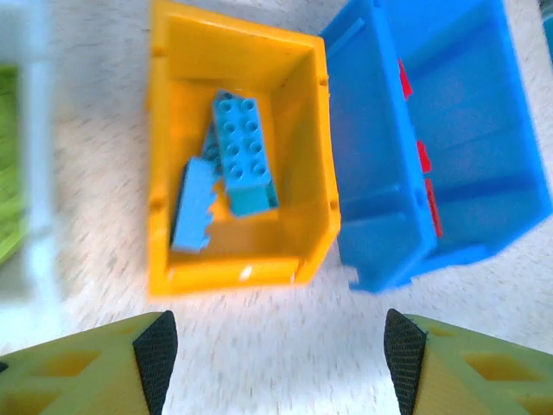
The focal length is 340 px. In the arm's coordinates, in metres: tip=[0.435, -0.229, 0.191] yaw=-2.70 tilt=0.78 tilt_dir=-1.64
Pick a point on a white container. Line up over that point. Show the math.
White container: at (26, 316)
Spot straight below the gripper: (185, 295)
Gap right in the image ≈ -0.093 m
Gap up in the image ≈ -0.014 m
Image right, in the arm's axes = (cos(yaw), sin(yaw)) = (cos(-2.70), sin(-2.70)) = (-0.904, -0.427)
Image up, in the arm's axes = (-sin(yaw), cos(yaw)) = (0.427, -0.904)
Move = gap right * image right + gap up * image up = -0.093 * (-0.904, -0.427) + (-0.014) * (0.427, -0.904) = (0.078, 0.052) m
New position = tip + move = (0.435, -0.229) + (0.078, 0.052) = (0.513, -0.177) m
Distance to move = sqrt(0.078^2 + 0.052^2) = 0.094 m
Already lined up (within 0.02 m)? 0.094 >= 0.02, so no
